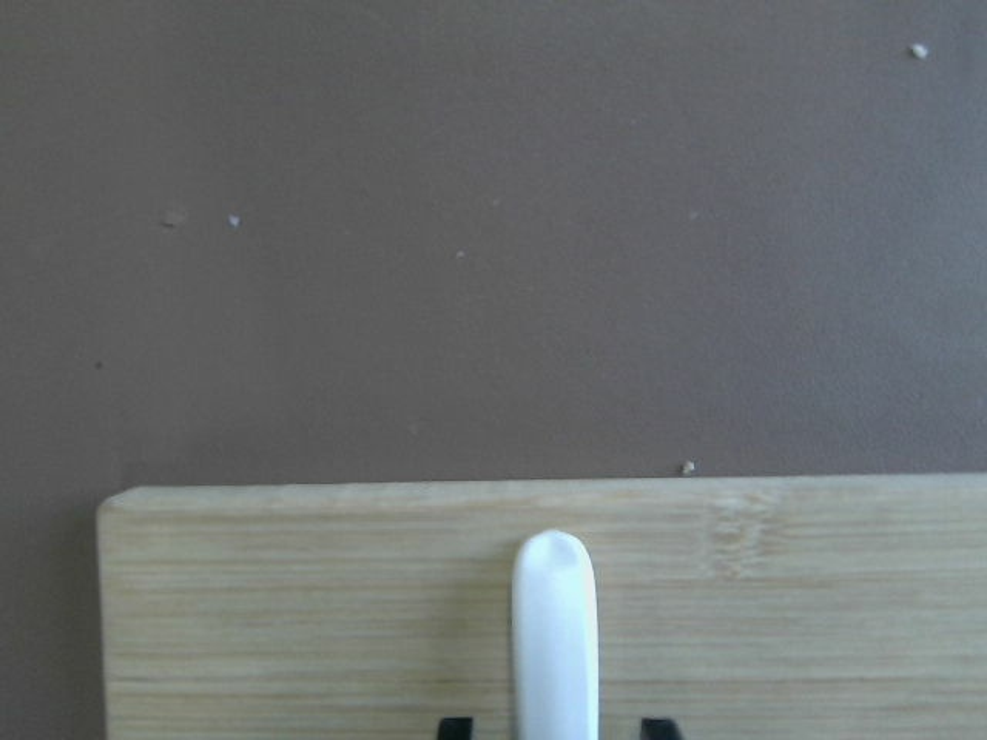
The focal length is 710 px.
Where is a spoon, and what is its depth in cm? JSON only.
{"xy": [552, 631], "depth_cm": 14.3}
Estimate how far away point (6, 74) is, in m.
0.18
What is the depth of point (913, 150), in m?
0.17
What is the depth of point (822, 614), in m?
0.15
